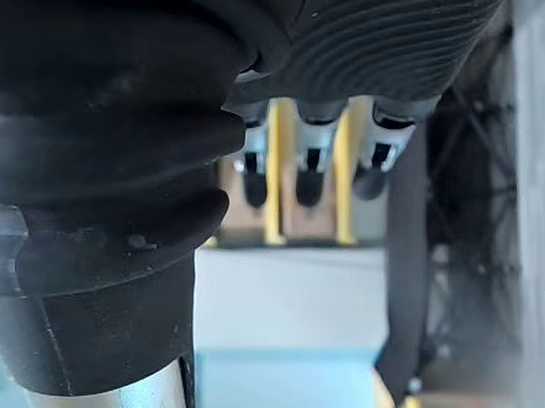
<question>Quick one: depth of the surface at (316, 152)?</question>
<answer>About 0.149 meters.</answer>
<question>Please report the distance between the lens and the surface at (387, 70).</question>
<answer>Close to 0.088 meters.</answer>
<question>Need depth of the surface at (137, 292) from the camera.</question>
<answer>Its depth is about 0.072 meters.</answer>
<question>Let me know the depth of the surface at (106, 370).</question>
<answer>The depth is 0.075 meters.</answer>
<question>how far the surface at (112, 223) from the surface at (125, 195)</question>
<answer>Roughly 0.005 meters.</answer>
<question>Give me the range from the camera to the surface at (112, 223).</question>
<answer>Close to 0.063 meters.</answer>
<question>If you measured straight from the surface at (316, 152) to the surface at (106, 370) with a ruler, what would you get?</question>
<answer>Estimated: 0.106 meters.</answer>
